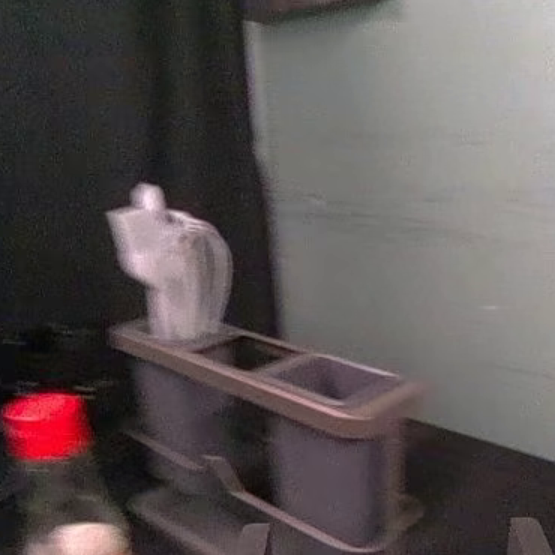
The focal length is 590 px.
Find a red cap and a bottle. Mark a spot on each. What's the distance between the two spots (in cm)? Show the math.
Red cap: at (45, 425), depth ≈ 27.4 cm
Bottle: at (75, 549), depth ≈ 29.4 cm
Difference across the image ≈ 6.6 cm
Depth difference = 29.4 - 27.4 = 2.0 cm
Straight-line distance = √(difference across the image² + depth difference²) = √(6.6² + 2.0²) = 6.9 cm
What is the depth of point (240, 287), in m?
1.08
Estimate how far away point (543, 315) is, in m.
0.83
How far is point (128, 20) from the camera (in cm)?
88.0
